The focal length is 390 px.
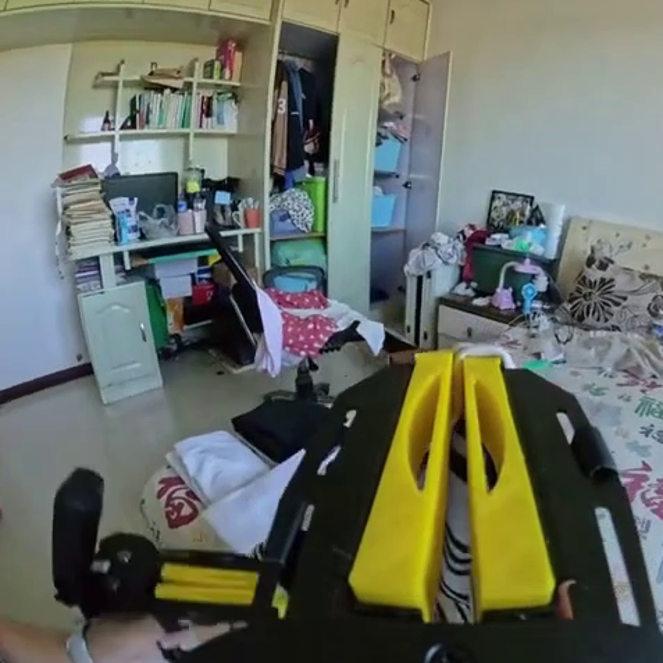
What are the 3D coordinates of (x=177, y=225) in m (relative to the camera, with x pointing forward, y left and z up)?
(2.262, 0.929, 0.612)

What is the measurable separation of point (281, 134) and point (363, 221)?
84.2 centimetres

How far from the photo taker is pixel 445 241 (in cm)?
229.0

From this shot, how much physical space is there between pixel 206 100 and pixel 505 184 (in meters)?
2.014

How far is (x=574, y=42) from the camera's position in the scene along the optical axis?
1.681 meters

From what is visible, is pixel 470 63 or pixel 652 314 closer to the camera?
pixel 652 314

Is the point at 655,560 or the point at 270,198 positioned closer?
the point at 655,560

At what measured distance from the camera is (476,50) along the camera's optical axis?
7.323 feet

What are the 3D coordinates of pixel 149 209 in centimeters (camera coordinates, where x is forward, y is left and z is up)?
(231.2, 114.9, 73.8)

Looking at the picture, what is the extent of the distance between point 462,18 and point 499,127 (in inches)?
38.15

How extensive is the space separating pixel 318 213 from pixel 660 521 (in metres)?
2.514

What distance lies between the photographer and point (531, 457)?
0.233ft

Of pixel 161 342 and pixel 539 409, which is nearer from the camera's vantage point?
pixel 539 409

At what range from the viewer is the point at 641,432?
890 millimetres

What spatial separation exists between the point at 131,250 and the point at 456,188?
212.6 centimetres

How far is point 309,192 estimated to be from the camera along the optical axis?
257.7 cm

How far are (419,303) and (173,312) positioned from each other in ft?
5.262

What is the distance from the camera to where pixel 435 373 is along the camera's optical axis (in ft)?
0.342

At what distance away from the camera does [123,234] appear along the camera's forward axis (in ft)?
6.931

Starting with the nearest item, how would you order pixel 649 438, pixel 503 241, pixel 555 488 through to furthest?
pixel 555 488
pixel 649 438
pixel 503 241

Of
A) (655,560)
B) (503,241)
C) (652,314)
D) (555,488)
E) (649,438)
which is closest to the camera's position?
(555,488)

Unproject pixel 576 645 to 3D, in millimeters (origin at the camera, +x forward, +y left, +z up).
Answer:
(35, -30, -43)

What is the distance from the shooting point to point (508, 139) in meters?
2.194
